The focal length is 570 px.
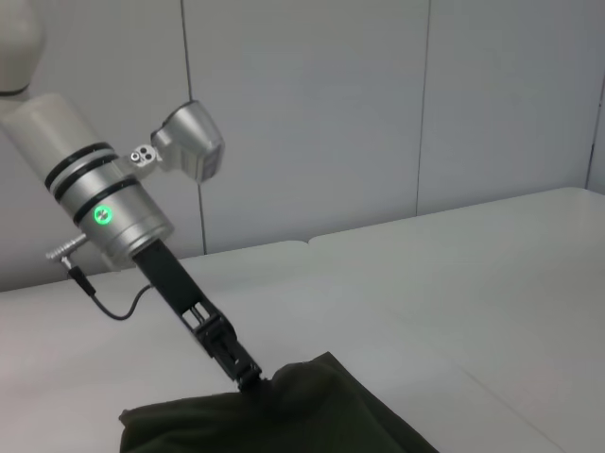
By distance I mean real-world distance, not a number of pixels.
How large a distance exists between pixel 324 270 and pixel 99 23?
0.424 m

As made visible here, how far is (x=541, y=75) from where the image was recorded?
3.258ft

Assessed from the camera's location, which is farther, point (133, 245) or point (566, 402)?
point (566, 402)

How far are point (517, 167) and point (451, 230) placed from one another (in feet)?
0.755

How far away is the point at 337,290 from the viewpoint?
736 millimetres

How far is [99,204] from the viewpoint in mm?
424

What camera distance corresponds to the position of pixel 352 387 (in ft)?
1.767

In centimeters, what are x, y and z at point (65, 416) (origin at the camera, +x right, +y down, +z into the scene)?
(-21.7, 16.9, 51.9)

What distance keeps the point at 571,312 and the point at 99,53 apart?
0.649 m

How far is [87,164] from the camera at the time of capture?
423 millimetres

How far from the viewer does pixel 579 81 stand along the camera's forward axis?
102.8 centimetres

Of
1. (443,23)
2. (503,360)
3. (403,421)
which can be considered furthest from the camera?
(443,23)

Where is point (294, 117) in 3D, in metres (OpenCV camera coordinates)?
(-0.020, -0.165, 0.847)

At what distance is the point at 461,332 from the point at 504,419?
14.1cm

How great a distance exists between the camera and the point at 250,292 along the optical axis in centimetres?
73.5

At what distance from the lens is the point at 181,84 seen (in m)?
0.769

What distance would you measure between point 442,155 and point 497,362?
0.476 metres

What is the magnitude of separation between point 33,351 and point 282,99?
0.461 meters

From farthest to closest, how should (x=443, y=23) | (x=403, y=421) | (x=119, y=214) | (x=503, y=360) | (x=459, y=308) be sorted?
(x=443, y=23) > (x=459, y=308) > (x=503, y=360) > (x=403, y=421) > (x=119, y=214)

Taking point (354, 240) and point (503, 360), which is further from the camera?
point (354, 240)

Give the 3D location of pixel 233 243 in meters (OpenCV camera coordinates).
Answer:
(-0.115, 0.024, 0.883)

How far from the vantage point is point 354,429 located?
19.19 inches

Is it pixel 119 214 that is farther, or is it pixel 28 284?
pixel 28 284
